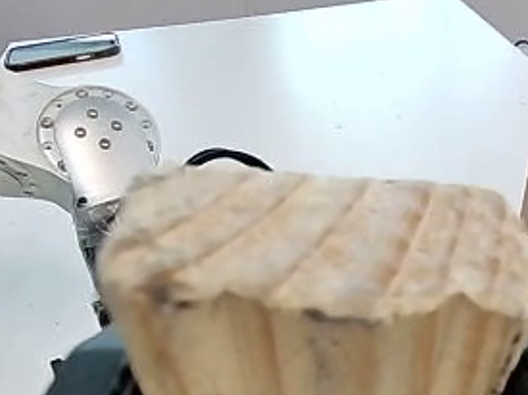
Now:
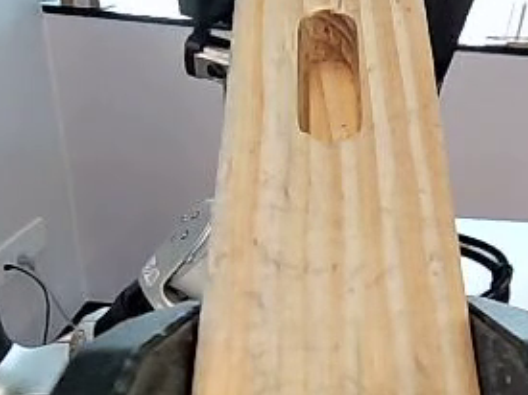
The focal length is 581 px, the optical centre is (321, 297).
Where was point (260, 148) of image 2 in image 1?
moved
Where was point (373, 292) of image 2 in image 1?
moved
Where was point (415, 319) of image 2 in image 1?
moved
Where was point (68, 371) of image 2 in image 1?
on the gripper
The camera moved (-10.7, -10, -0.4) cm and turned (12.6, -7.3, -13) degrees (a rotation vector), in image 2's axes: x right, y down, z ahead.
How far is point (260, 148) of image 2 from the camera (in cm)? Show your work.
Match in image 1: it moved, so can't triangulate
Depth ≈ 10.0 cm
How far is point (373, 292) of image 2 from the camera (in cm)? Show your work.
Match in image 1: it moved, so can't triangulate
Depth ≈ 8.4 cm
